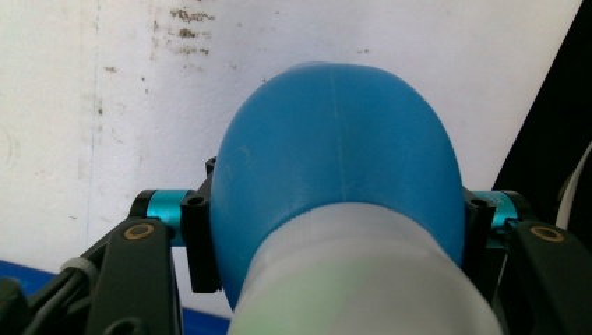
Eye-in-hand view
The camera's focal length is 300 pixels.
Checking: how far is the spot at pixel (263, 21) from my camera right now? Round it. 20 cm
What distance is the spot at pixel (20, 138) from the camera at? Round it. 23 cm
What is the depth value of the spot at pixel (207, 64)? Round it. 20 cm
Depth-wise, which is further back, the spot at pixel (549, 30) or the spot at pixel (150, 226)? the spot at pixel (549, 30)
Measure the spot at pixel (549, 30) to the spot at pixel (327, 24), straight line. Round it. 15 cm
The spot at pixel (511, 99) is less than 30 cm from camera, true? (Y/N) Y
